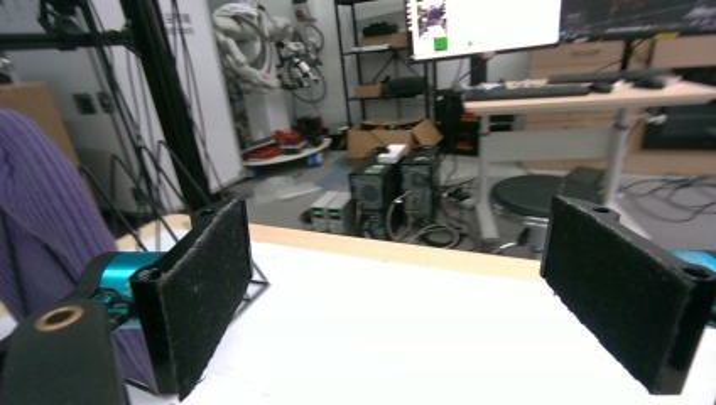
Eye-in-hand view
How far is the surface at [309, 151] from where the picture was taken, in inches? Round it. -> approximately 115 in
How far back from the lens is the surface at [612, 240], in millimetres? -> approximately 78 mm
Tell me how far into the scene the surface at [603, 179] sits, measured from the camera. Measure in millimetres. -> approximately 1710 mm
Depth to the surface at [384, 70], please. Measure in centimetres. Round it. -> approximately 325 cm
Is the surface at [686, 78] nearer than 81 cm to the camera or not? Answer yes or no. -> no
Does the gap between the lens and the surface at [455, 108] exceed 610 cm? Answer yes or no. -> no
